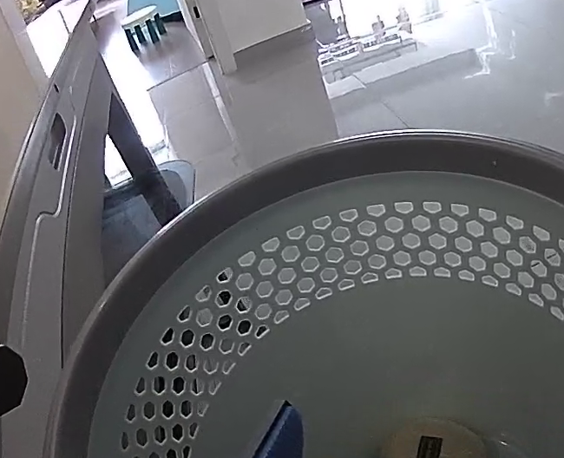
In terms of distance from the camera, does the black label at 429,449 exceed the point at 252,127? Nope
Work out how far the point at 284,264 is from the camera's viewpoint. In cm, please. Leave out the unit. 27.5
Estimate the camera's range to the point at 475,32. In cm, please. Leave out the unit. 196.7
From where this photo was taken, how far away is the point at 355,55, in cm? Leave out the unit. 207.9
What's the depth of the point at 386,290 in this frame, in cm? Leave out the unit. 28.1
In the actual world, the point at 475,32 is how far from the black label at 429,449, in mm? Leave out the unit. 2048
